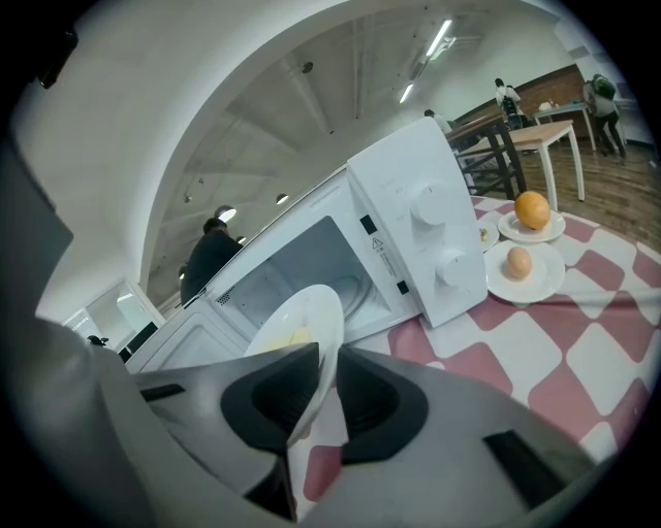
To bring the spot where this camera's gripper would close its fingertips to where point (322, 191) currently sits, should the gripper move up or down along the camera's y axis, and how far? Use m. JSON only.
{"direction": "up", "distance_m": 0.131}

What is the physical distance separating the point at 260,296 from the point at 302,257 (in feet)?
0.553

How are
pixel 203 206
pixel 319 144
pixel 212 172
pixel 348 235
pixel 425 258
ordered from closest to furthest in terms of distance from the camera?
pixel 425 258 < pixel 348 235 < pixel 212 172 < pixel 203 206 < pixel 319 144

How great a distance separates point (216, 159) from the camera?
2.228m

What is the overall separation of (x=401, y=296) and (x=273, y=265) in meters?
0.393

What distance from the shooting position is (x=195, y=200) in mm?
2642

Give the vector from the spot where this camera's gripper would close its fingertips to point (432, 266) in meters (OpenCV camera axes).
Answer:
(0.113, -0.050, 0.038)

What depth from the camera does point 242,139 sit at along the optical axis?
227.1cm

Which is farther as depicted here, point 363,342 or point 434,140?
point 363,342

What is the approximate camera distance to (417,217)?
12.0 centimetres

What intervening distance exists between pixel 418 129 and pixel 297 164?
4956mm

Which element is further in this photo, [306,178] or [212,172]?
[306,178]

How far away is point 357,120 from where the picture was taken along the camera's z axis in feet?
11.248

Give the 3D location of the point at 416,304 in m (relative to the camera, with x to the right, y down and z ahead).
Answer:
(0.123, 0.059, 0.200)

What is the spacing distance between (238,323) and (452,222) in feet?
1.234

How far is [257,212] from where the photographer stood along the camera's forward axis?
15.536 feet

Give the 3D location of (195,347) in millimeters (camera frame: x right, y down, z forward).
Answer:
(-224, 140, 193)

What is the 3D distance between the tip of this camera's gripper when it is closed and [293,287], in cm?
41.8

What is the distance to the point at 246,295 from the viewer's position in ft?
1.154

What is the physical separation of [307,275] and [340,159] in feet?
15.035

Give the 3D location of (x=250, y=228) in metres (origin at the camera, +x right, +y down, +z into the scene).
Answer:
(-2.746, -1.209, 4.961)

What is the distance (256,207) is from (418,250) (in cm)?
547.4

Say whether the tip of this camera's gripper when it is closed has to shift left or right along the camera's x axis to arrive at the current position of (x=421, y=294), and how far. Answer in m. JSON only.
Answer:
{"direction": "right", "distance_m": 0.111}

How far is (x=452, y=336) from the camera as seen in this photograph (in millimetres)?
156

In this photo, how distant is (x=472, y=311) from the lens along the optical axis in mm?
165

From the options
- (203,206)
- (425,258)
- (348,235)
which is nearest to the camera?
(425,258)

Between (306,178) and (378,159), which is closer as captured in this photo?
(378,159)
